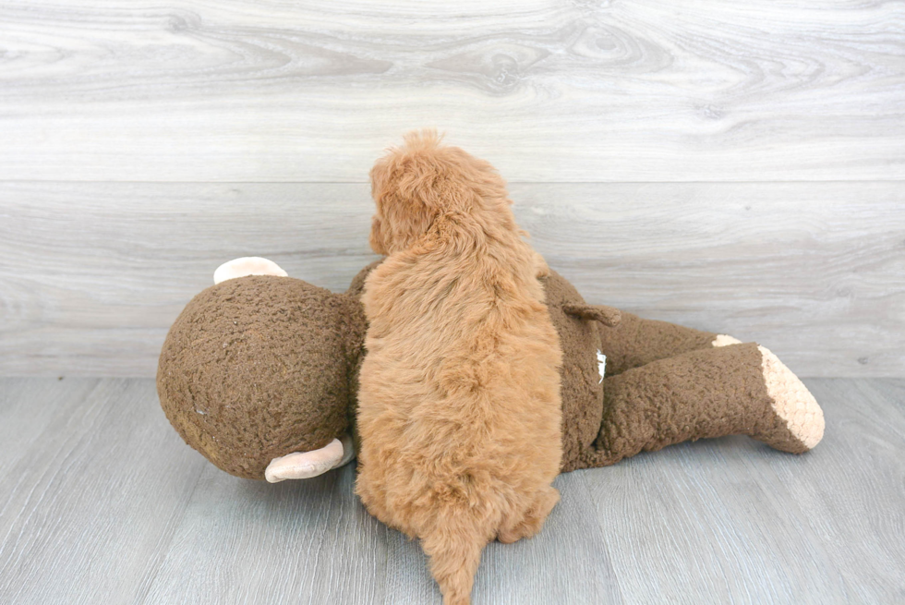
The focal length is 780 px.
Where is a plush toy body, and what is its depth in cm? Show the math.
Location: (309, 365)
Edge pixels: (162, 365), (813, 397)
Span in the image = sqrt((813 - 162)^2 + (397 - 365)^2) = 652 px
Real span ≈ 59.0 cm
Depth = focal length * real span / span in the image = 780 * 59.0 / 652 = 70.6 cm
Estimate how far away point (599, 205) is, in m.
0.863
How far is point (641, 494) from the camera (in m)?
0.736
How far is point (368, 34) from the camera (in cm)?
80.7
